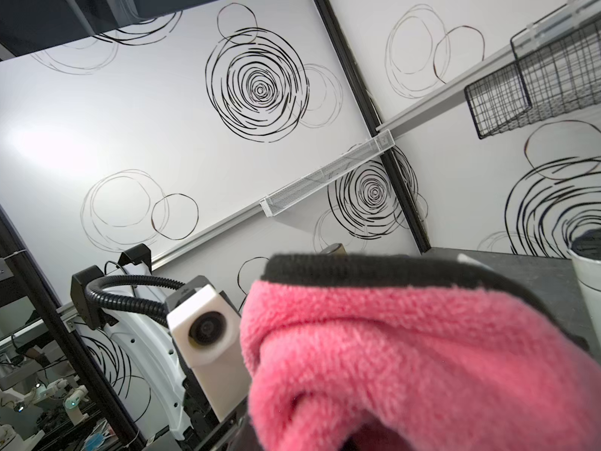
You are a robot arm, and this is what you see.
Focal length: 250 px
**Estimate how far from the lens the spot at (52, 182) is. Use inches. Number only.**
23.3

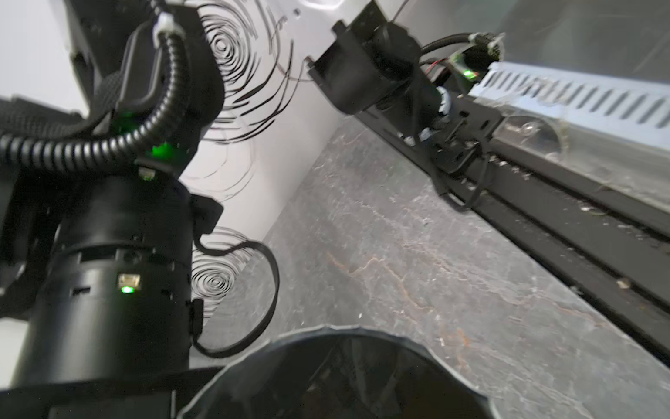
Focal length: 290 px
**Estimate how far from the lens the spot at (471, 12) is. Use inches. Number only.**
15.8

